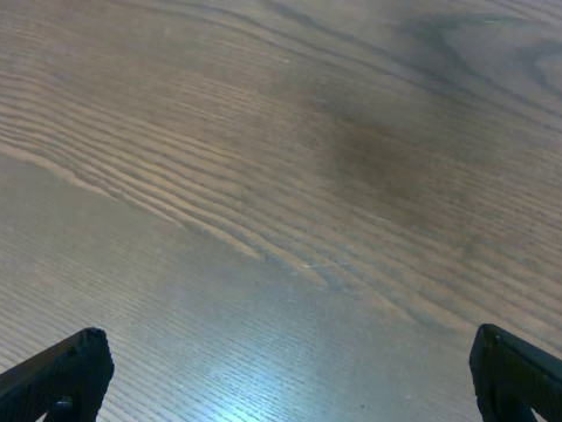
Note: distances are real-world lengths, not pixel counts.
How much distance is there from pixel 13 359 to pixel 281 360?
0.25 m

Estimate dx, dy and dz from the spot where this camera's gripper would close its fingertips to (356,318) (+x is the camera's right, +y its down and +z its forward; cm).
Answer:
(6.3, 5.4, 21.7)

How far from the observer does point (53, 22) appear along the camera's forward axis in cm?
40.7

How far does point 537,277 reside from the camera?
0.30 meters

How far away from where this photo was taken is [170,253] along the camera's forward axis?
34.2cm

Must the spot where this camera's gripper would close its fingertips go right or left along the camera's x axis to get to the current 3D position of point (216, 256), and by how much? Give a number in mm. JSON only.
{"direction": "left", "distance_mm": 57}

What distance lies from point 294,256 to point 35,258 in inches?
9.70

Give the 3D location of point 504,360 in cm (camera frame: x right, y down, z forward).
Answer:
(4.5, 3.0, 7.6)

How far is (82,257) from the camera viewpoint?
0.35m

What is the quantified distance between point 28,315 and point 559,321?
1.489 ft

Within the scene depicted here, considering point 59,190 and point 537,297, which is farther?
point 59,190

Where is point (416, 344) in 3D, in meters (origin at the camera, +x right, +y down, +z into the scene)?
(0.108, 0.106, 0.303)

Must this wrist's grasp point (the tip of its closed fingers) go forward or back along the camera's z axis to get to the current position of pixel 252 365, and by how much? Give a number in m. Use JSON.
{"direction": "forward", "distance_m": 0.220}

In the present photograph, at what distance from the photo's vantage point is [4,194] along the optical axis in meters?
0.38

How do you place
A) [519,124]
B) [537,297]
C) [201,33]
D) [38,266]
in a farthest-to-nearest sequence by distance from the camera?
[201,33], [38,266], [519,124], [537,297]

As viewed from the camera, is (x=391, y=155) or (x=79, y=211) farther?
(x=79, y=211)

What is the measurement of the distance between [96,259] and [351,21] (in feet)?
1.08

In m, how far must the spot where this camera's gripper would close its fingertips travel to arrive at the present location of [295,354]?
0.23

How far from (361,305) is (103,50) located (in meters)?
0.36

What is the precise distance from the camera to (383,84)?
0.35m

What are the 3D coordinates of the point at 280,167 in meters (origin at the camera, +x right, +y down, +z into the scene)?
(-0.001, -0.040, 0.344)

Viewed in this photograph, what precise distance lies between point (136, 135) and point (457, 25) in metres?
0.32

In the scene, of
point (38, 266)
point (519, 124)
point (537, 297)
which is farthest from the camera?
point (38, 266)

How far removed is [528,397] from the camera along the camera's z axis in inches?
2.76

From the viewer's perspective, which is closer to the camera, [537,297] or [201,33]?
[537,297]

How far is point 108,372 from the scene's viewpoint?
0.10m

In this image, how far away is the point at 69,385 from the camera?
0.273 feet
